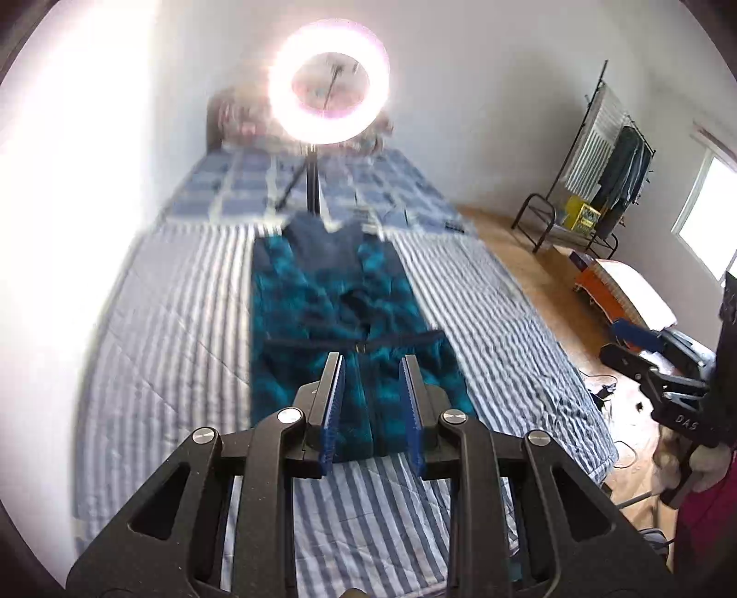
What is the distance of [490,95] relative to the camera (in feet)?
4.917

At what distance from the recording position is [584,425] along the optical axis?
1.463 feet

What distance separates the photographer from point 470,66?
132.5 cm

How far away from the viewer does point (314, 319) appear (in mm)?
445

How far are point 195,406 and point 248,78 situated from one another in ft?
4.891

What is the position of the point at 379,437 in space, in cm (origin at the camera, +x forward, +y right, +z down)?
(31.4, 1.3, 16.7)

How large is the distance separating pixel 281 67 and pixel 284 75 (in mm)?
21

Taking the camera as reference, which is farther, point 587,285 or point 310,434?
point 587,285

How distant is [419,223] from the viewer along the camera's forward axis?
90.2 cm

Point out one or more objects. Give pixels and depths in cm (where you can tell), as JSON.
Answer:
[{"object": "ring light", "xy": [329, 83]}, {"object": "striped bed", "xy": [184, 323], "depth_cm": 40.3}]

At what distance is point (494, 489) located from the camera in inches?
1.99

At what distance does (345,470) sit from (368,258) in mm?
418

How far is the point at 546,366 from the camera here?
55.4cm

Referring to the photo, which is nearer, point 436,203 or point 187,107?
point 187,107

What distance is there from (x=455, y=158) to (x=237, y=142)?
59.85 inches

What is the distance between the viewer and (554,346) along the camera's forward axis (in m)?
0.615

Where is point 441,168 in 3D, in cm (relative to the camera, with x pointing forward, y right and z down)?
(188.7, 52.5, -93.7)

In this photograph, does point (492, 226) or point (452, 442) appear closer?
point (452, 442)
